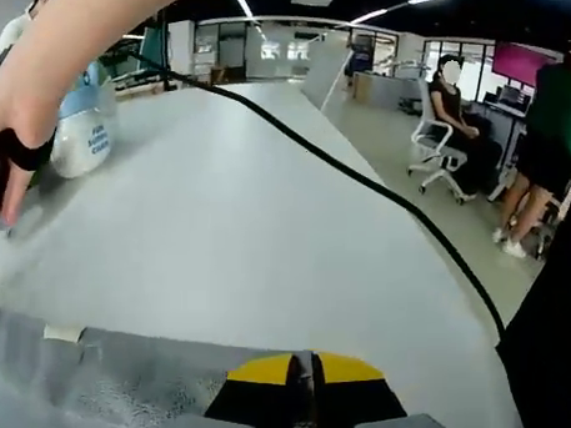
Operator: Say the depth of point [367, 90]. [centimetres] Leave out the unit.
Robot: 450.8
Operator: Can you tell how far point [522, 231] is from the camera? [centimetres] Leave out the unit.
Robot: 113.8
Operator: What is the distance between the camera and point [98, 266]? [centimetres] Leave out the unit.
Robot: 16.5
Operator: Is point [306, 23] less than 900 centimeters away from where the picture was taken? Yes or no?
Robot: yes
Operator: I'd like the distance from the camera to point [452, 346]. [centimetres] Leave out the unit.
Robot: 11.2
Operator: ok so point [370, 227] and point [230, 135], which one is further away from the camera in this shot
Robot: point [230, 135]
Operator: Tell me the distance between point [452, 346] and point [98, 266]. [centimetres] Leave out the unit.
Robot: 24.8
